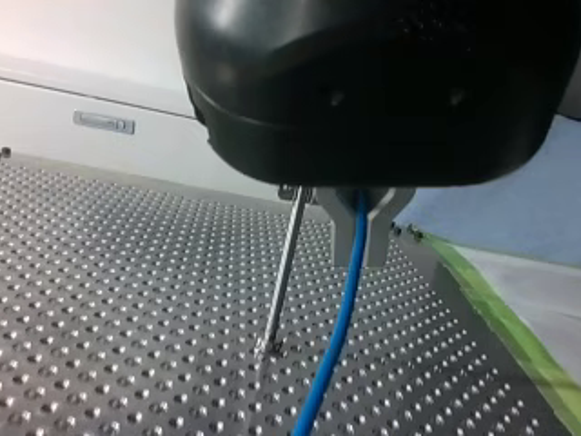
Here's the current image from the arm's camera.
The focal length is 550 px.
**Question:** Range to the point at [409, 351]?
**Answer:** ~40.2cm

**Question:** How much greater is the camera distance to the point at [431, 347] than to the point at [227, 347]?
**Answer:** ~6.1cm

**Question:** Estimate depth: the table seen at [60, 300].
**Answer:** ~37.3cm

**Question:** Work out how far the point at [173, 297] is from the camera's viewpoint.
**Answer:** ~41.0cm

**Question:** How much larger is the depth of the point at [2, 111] than that of the thin metal post seen at [282, 267]?
**Answer:** ~77.3cm

**Question:** how much behind the point at [138, 204] is the point at [561, 266]
**Answer:** ~15.9cm

